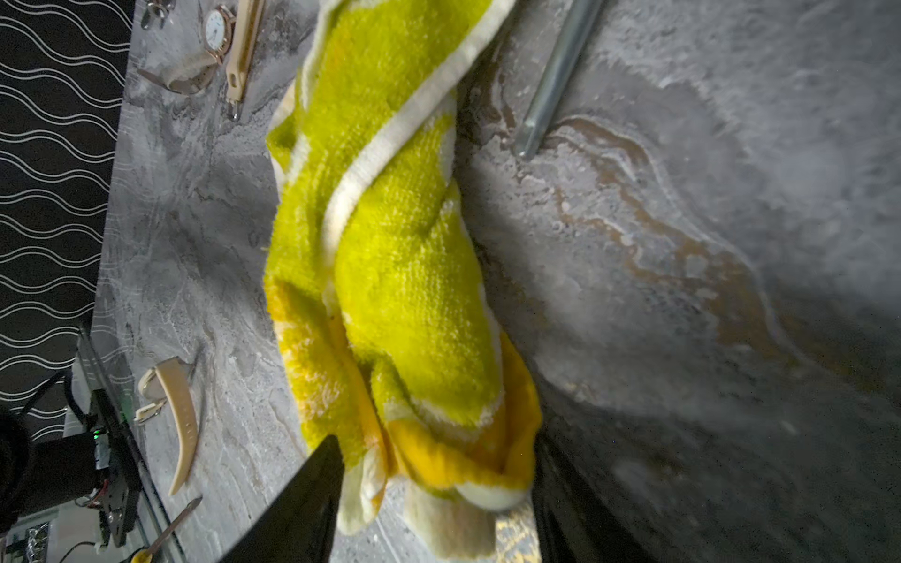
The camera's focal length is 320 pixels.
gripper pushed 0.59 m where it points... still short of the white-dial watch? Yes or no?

no

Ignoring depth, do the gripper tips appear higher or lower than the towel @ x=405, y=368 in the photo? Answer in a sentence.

In the photo, the gripper tips appear lower than the towel @ x=405, y=368.

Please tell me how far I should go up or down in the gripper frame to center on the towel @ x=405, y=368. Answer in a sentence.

Shift 0.025 m up.

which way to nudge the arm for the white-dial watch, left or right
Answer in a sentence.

Measured against the claw, the white-dial watch lies left.

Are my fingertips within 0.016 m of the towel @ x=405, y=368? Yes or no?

no

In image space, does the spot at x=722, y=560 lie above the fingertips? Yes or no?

No.

